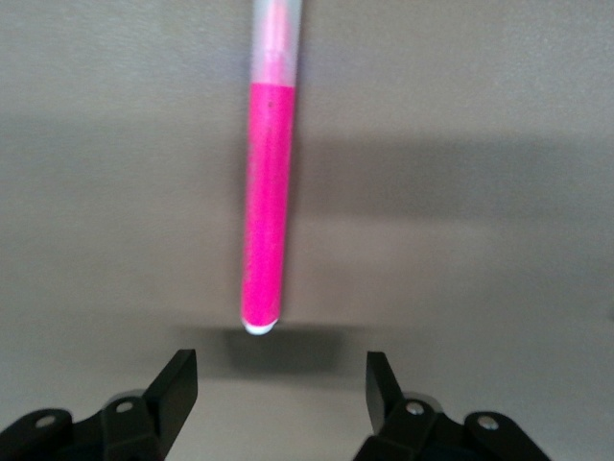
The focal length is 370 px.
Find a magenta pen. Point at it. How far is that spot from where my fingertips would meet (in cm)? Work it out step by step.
Where the fingertips would meet: pixel (284, 367), depth ≈ 16.4 cm
Magenta pen: pixel (275, 16), depth ≈ 11.8 cm
Ahead = object depth − fingertip depth = 11.8 − 16.4 = -4.6 cm
Right of the fingertips ≈ 0.0 cm
Down from the fingertips ≈ -12.8 cm
Distance = √(ahead² + right² + down²) = √((-4.6)² + 0.0² + (-12.8)²) = 13.6 cm
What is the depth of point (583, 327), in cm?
16.2
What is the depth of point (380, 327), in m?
0.165
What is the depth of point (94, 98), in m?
0.139
